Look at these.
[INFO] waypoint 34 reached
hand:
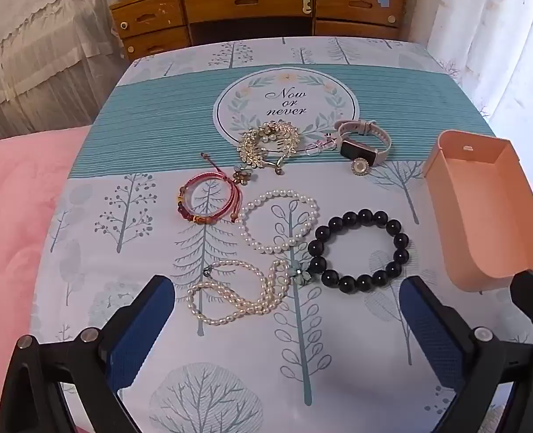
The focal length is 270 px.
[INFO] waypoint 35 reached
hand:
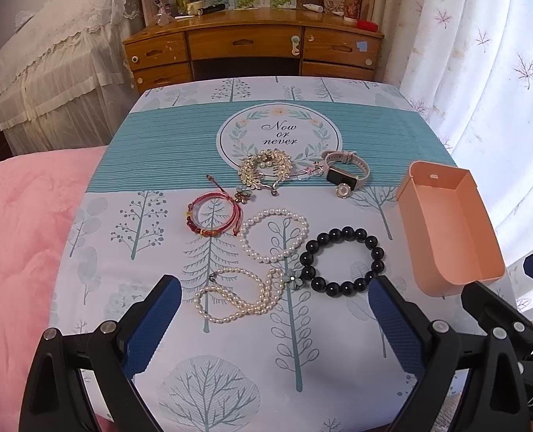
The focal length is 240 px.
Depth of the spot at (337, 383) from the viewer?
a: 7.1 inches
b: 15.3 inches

a

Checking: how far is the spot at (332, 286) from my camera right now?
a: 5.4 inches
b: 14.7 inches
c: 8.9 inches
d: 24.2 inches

c

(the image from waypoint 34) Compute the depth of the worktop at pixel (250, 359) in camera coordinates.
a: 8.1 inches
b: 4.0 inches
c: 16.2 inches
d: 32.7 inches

a

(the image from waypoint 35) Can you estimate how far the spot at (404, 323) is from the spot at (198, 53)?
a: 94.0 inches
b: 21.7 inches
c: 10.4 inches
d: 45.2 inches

d

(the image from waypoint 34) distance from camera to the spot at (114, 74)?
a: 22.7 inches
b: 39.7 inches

b

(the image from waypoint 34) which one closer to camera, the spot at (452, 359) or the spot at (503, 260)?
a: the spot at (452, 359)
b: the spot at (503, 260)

a

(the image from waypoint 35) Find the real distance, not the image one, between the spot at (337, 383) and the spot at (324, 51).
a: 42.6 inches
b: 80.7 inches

a

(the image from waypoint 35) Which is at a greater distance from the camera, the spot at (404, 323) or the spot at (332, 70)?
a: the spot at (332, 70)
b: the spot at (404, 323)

a

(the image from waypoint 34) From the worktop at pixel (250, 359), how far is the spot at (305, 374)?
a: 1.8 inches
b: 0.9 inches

a

